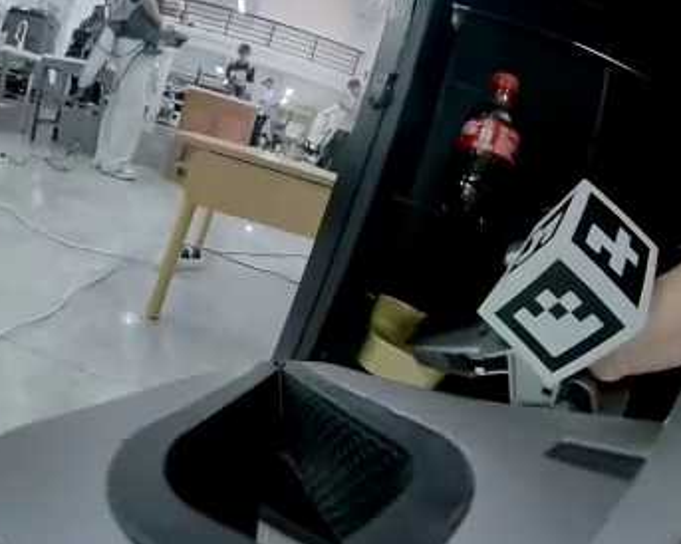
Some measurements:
(1) Can you tell if the point at (437, 34) is closer to the camera than the point at (431, 197)?
Solution: Yes.
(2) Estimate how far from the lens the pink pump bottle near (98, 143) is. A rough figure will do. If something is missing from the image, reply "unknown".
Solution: unknown
(3) quick check: the point at (211, 249) or the wooden table near (247, 175) closer to cam? If something is missing from the image, reply "unknown".
Solution: The wooden table near (247, 175).
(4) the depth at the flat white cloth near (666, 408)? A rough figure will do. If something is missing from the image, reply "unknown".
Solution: unknown
